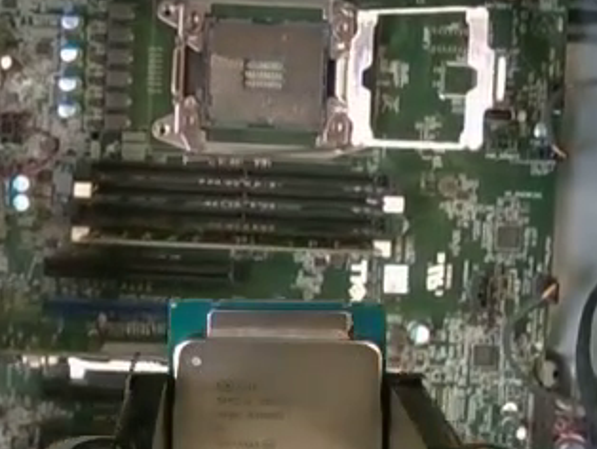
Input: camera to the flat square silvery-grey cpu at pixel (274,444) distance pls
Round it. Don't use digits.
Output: sixteen centimetres
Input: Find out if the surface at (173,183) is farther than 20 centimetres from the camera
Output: yes
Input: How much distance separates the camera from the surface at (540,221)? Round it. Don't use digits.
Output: thirty-eight centimetres
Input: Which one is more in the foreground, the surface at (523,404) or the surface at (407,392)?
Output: the surface at (407,392)
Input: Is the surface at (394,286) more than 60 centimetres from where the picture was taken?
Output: no
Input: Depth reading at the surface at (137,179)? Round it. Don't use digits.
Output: thirty-five centimetres
